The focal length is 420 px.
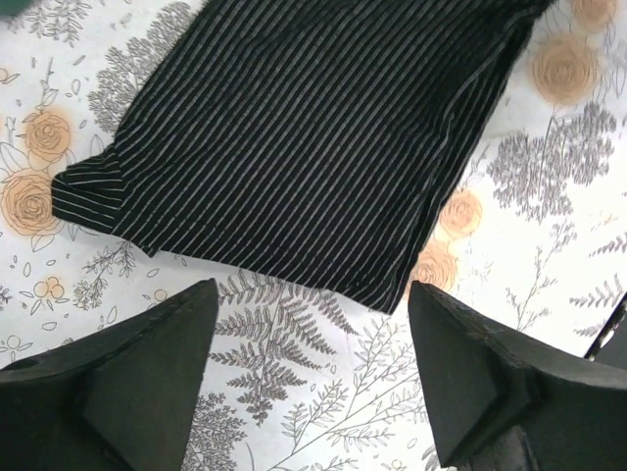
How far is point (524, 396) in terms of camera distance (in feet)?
0.21

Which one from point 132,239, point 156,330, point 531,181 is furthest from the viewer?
point 531,181

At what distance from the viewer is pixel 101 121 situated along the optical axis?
0.25m

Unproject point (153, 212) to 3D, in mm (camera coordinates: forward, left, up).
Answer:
(230, 87, 13)

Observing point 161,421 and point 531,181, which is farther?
point 531,181

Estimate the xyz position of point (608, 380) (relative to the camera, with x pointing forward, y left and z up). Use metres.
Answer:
(0.067, -0.048, -0.023)

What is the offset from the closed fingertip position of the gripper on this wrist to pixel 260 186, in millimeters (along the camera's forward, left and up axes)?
(92, 29, 48)

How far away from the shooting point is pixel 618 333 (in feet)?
0.84

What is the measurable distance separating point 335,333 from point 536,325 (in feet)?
0.41

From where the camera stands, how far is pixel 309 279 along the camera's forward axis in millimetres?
246

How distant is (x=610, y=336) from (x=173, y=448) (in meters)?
0.27

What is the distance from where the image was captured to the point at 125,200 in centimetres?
22.9

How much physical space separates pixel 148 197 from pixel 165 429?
154 mm

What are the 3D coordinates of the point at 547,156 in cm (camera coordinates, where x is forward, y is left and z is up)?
(25.3, -14.1, 4.8)

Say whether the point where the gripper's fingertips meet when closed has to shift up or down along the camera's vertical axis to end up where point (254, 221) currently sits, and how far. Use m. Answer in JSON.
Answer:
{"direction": "up", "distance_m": 0.028}

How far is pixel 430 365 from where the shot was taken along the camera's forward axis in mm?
121

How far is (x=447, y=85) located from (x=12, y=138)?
25.4cm

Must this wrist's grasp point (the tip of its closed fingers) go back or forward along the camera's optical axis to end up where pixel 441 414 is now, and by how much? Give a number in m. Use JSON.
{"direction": "back", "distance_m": 0.039}

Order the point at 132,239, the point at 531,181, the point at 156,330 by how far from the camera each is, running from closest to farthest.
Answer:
the point at 156,330, the point at 132,239, the point at 531,181

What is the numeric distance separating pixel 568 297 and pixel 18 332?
337mm

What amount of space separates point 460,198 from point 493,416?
19.3cm

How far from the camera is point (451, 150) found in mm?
242

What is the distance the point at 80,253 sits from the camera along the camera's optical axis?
252 mm

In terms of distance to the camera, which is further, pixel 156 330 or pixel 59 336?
pixel 59 336

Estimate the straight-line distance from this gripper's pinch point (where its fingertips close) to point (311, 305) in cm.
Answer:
10.8

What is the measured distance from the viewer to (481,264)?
25.5cm
